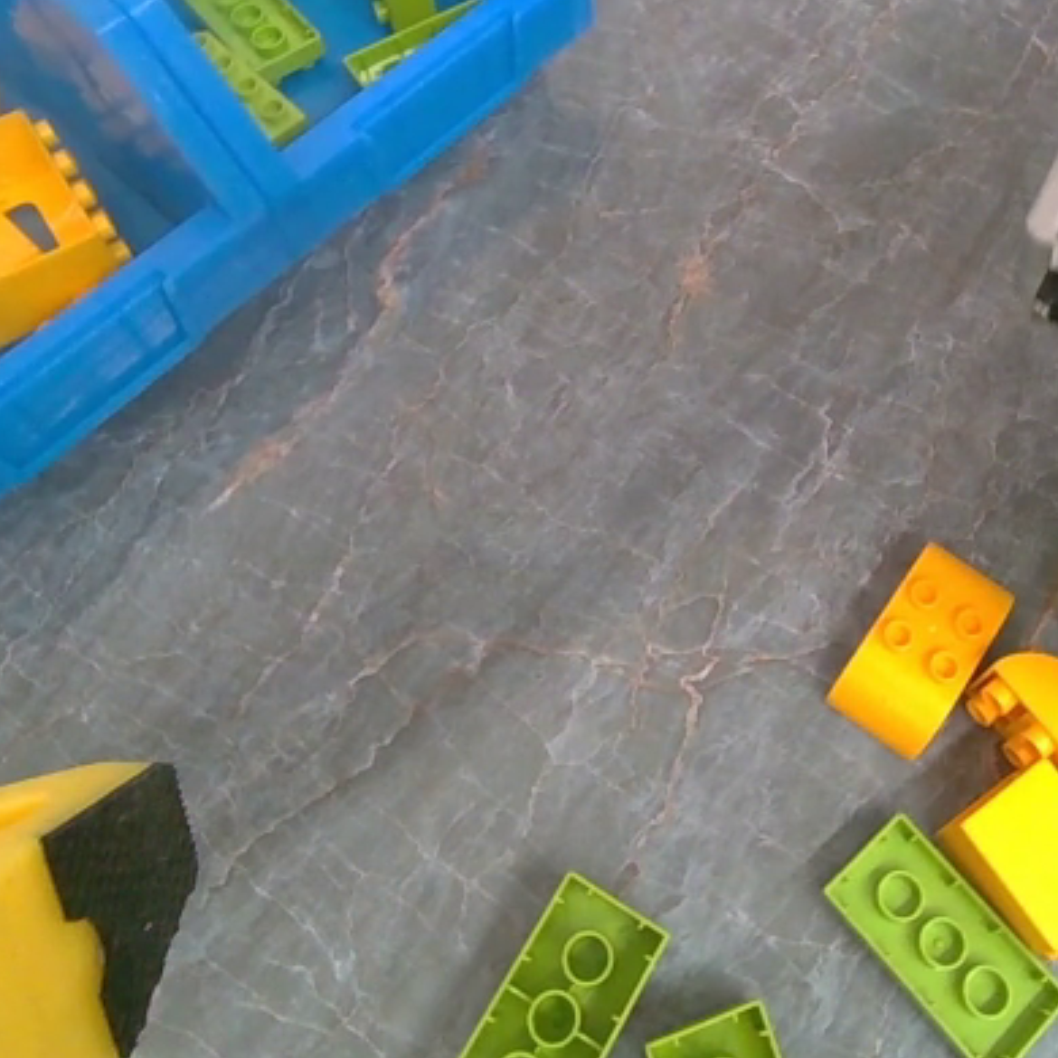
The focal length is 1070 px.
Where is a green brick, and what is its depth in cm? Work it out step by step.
Position in the image: (918, 918)
Edge pixels: (905, 987), (991, 908)
Size in pixels = √((991 - 905)² + (987 - 908)²) = 117 px
Physical size ≈ 3.2 cm
Distance from the camera = focal length × physical size / size in pixels = 1070 × 3.2 / 117 = 29.3 cm
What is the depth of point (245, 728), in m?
0.319
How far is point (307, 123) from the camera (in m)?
0.402
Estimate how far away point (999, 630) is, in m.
0.341
